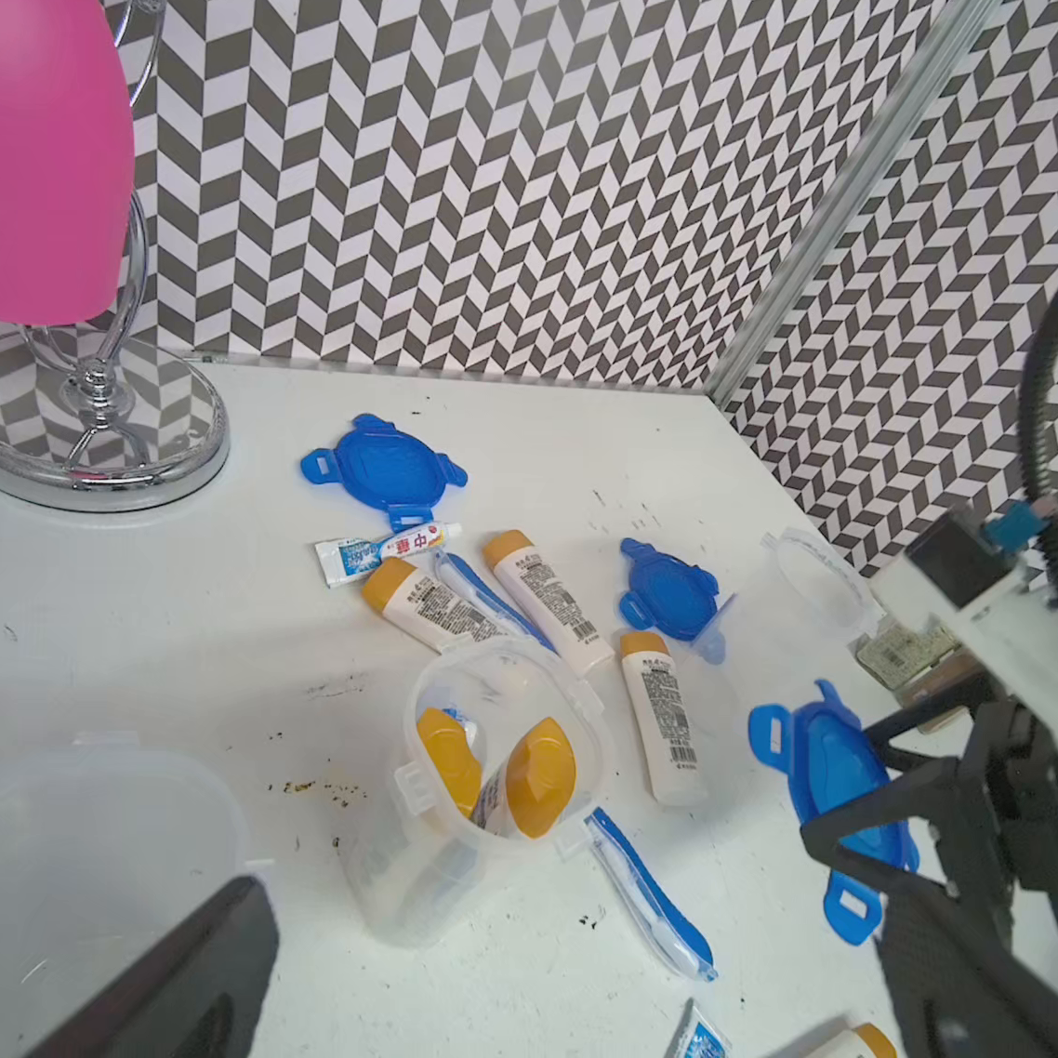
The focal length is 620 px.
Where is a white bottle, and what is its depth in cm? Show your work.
Location: (546, 602)
Opposite edges: (495, 537), (594, 666)
Apparent size = √((594 - 495)² + (666 - 537)²) = 163 px
Real size ≈ 11.6 cm
Distance = focal length · real size / apparent size = 620 · 11.6 / 163 = 44.1 cm
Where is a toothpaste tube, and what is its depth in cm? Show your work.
Location: (348, 556)
Opposite edges: (321, 566), (453, 539)
Apparent size = √((453 - 321)² + (566 - 539)²) = 135 px
Real size ≈ 9.8 cm
Distance = focal length · real size / apparent size = 620 · 9.8 / 135 = 45.0 cm
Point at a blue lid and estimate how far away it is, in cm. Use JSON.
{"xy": [385, 467], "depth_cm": 48.6}
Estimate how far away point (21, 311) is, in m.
0.225
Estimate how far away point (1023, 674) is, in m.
0.239
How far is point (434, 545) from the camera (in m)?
0.462
